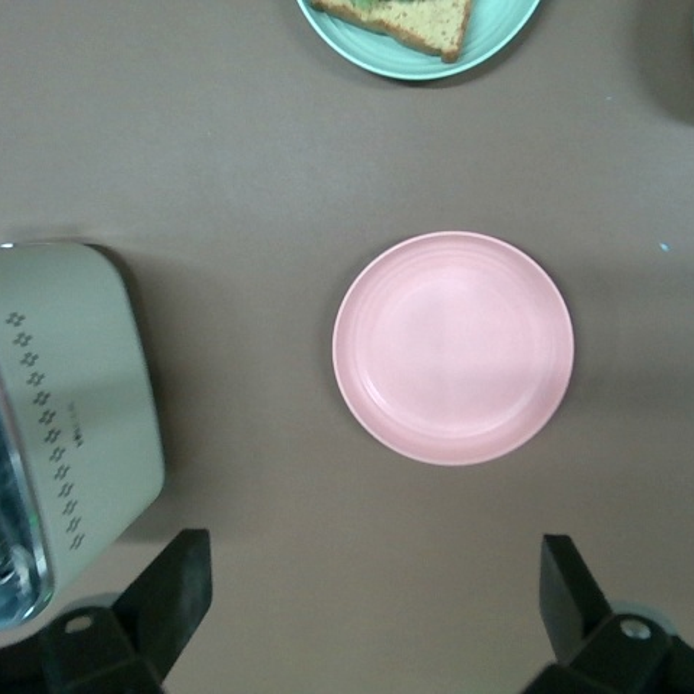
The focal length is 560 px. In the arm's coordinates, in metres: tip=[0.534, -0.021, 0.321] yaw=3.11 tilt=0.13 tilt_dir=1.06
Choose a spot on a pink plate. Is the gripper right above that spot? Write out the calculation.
Pink plate: at (454, 343)
Where the gripper would land: (422, 348)
Error right in the picture ≈ 0.028 m
Error up in the picture ≈ 0.004 m
Picture right, in the arm's axes = (cos(yaw), sin(yaw)) = (cos(3.11), sin(3.11)) = (-1.000, 0.032)
Picture up, in the arm's axes = (-sin(yaw), cos(yaw)) = (-0.032, -1.000)
Move = error right · picture right + error up · picture up = 0.028 · (-1.000, 0.032) + 0.004 · (-0.032, -1.000) = (-0.028, -0.003) m
Goal = tip + move = (0.534, -0.021) + (-0.028, -0.003) = (0.506, -0.024) m
Distance to move = √((-0.028)² + (-0.003)²) = 0.028 m
Lined up (within 0.02 m)? 0.028 ≥ 0.02, so no
